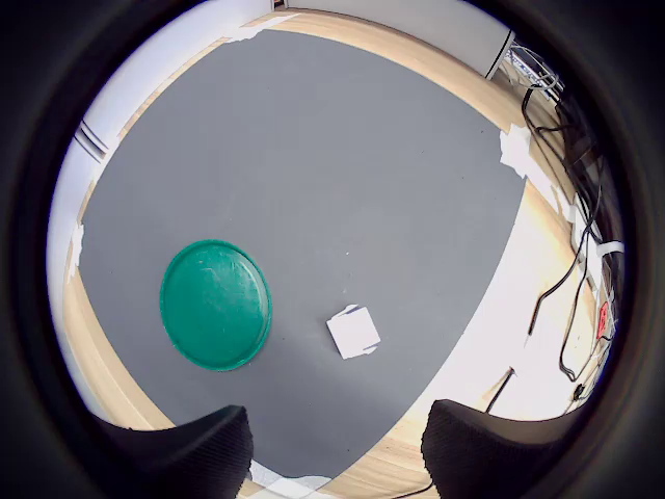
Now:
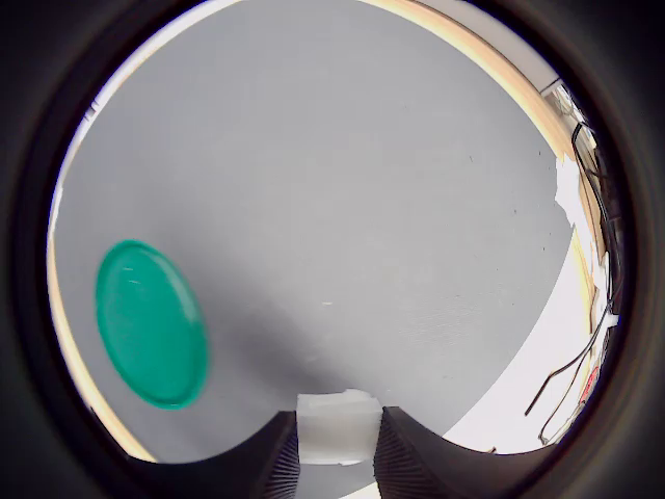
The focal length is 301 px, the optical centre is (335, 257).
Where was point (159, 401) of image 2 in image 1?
[228, 364]
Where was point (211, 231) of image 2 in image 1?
[266, 224]
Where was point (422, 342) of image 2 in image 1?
[414, 272]
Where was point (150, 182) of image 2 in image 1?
[208, 201]
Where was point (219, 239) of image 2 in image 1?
[273, 228]
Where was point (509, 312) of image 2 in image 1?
[475, 247]
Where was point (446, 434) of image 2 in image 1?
[455, 348]
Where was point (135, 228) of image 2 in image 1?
[201, 234]
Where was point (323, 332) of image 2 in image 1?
[348, 273]
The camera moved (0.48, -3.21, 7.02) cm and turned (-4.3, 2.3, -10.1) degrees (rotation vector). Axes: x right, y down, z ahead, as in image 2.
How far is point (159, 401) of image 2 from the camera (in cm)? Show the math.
Match in image 1: (228, 364)
Lens distortion: too large to triangulate
Depth by eye ≈ 9.9 cm
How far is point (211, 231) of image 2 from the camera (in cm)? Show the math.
Match in image 1: (266, 224)
Lens distortion: too large to triangulate
Depth by eye ≈ 11.1 cm
